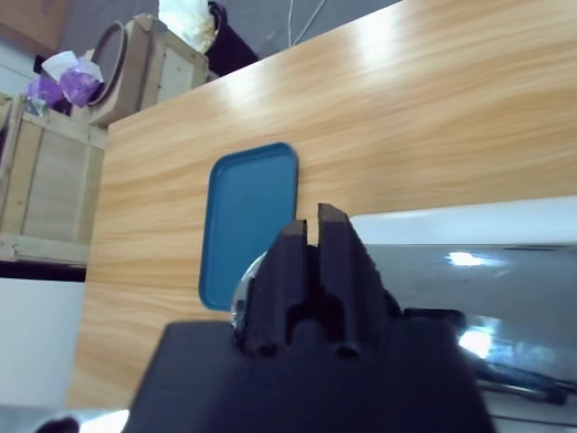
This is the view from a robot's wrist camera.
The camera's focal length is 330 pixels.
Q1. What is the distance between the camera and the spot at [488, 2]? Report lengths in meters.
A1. Close to 0.351 meters.

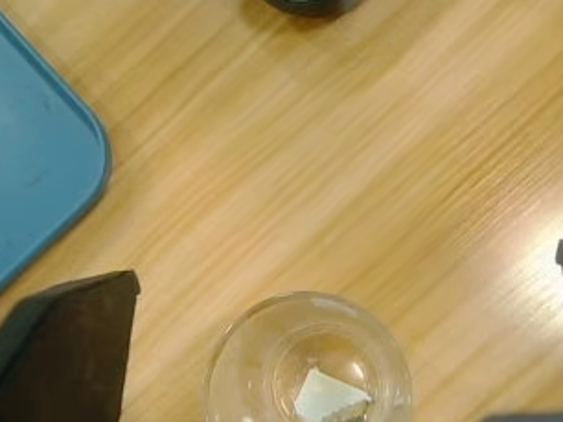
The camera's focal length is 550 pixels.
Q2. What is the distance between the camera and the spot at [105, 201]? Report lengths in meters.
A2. Close to 0.291 meters.

